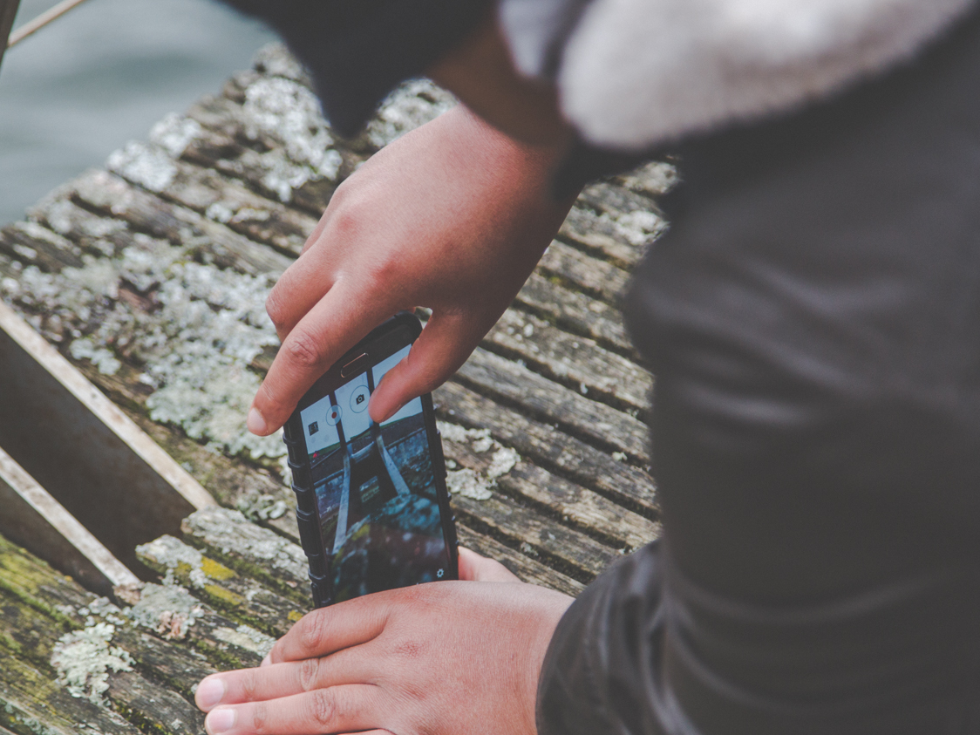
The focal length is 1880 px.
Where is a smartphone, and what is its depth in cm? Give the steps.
Pixel: (369, 477)
Endpoints: (362, 341), (376, 588)
Size in the image = sqrt((376 - 362)**2 + (588 - 341)**2) = 247 px
Real size ~ 12.2 cm
Depth = focal length * real size / size in the image = 1880 * 12.2 / 247 = 92.9 cm
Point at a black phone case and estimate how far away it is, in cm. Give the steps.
Pixel: (309, 494)
Endpoints: (313, 602), (407, 313)
Size in the image = sqrt((407 - 313)**2 + (602 - 313)**2) = 304 px
Real size ~ 14.4 cm
Depth = focal length * real size / size in the image = 1880 * 14.4 / 304 = 89.1 cm
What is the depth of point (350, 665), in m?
0.900
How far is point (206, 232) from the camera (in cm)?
124.3
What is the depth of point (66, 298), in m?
1.218
